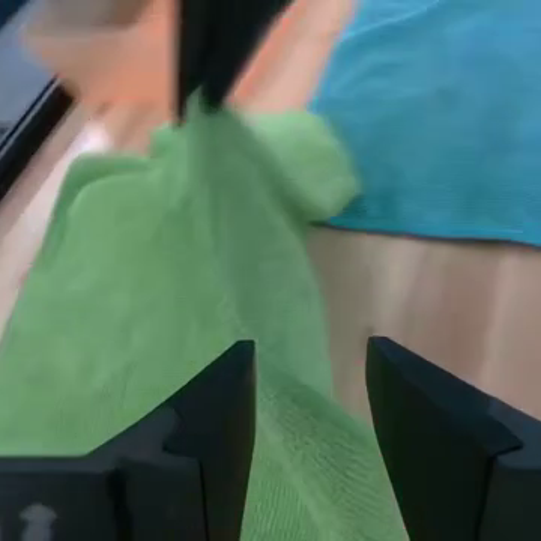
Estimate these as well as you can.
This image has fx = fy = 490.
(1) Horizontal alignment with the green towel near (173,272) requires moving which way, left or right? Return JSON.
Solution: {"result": "left"}
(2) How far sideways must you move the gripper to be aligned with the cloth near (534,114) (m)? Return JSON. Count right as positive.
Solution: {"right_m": 0.132}
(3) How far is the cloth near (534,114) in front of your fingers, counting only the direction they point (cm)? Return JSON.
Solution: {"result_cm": 17.2}
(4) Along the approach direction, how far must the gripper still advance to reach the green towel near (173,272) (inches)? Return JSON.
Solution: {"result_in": 6.4}
